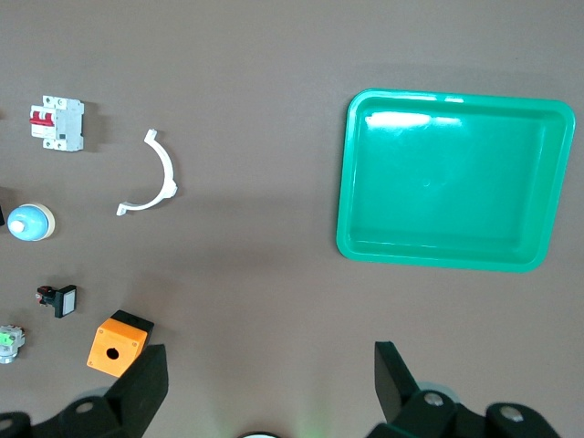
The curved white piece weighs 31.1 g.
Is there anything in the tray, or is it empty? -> The tray is empty.
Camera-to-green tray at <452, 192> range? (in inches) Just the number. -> 22.1
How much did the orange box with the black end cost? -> Can't tell from the photo.
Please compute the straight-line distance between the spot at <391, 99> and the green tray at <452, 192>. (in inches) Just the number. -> 7.0
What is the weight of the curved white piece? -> The curved white piece weighs 31.1 g.
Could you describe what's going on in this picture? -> A shiny green tray lies on a plain grey surface, with several small items scattered to its left, including a white curved handle-like piece, a blue and white round object and an orange box with a black end. Black gripper parts reach in from the bottom edge of the view.
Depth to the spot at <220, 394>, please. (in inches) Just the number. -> 26.0
